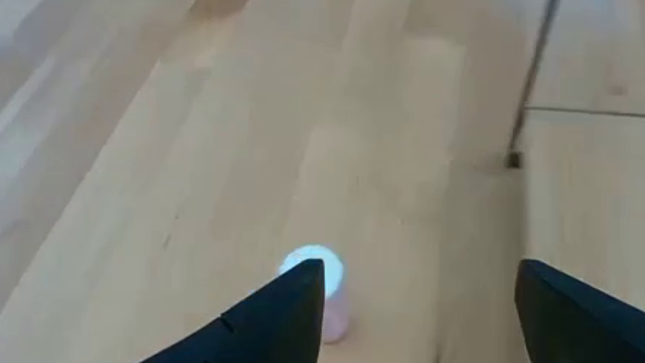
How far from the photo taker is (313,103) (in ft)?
1.14

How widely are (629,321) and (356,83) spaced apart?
0.30 metres

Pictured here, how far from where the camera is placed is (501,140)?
306 millimetres

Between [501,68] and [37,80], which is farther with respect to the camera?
[37,80]

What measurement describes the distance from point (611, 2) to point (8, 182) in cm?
47.4

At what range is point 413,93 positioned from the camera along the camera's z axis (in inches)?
13.45

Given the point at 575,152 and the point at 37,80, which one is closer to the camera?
the point at 575,152

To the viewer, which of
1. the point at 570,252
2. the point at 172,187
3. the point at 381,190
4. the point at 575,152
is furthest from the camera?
the point at 172,187

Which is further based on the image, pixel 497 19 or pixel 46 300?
pixel 497 19

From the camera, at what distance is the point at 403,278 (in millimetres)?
257

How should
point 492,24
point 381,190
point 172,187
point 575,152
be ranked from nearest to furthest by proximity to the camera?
point 575,152 → point 381,190 → point 172,187 → point 492,24

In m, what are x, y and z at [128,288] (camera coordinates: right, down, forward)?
(-0.108, 0.061, 0.278)

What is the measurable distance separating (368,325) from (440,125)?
0.484 feet

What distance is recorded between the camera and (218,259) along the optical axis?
0.28 m

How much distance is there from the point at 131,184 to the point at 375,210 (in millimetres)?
160

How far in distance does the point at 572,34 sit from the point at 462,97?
0.12m

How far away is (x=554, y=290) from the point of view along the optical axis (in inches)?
3.26

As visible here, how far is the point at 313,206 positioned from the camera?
11.57 inches

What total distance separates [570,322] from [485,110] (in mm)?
266

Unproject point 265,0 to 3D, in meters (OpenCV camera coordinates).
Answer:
(-0.048, -0.157, 0.429)

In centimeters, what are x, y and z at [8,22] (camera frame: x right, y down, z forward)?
(-27.0, -13.7, 45.0)

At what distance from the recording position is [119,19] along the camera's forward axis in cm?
43.6

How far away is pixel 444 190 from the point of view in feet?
0.95
